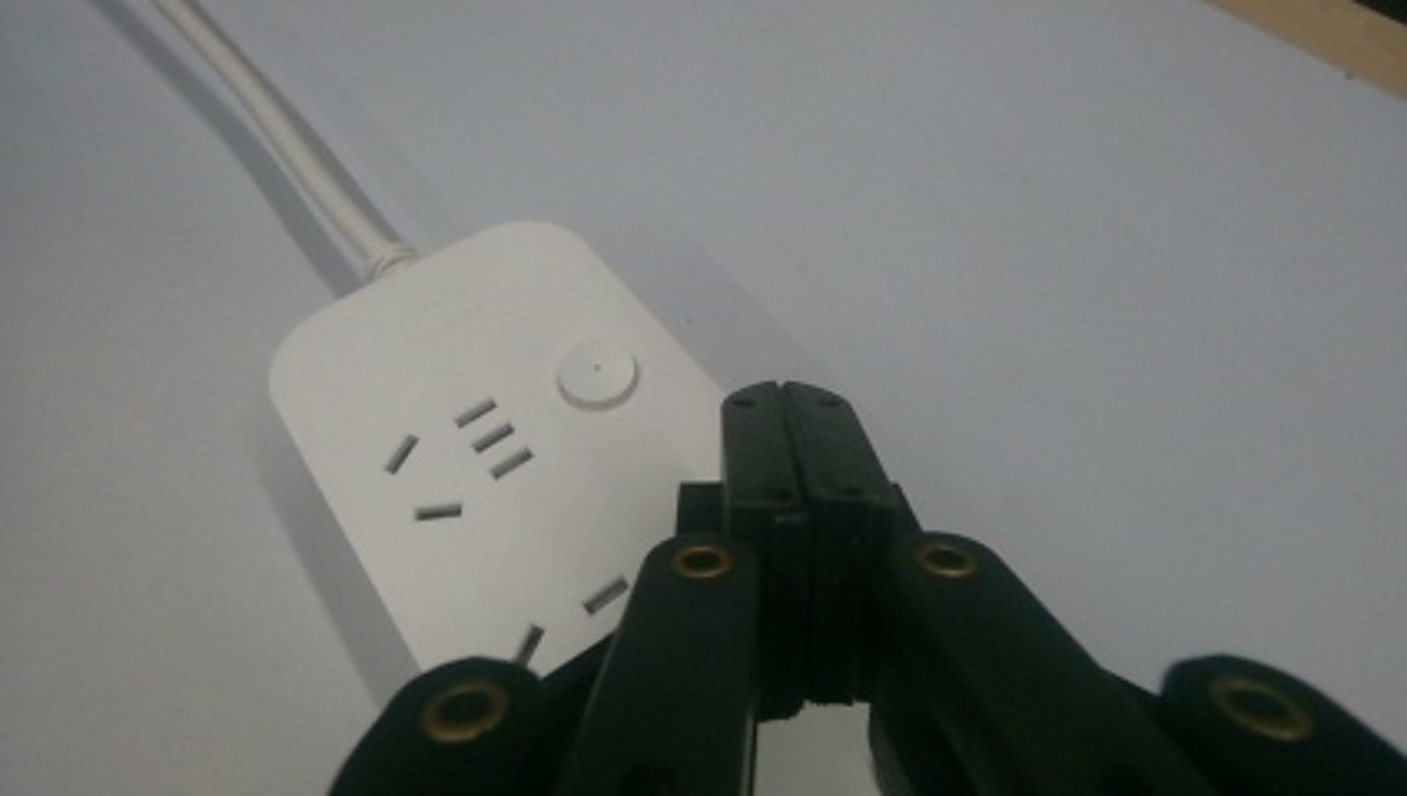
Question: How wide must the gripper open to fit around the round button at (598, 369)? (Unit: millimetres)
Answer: 15

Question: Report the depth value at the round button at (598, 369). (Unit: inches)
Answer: 5.3

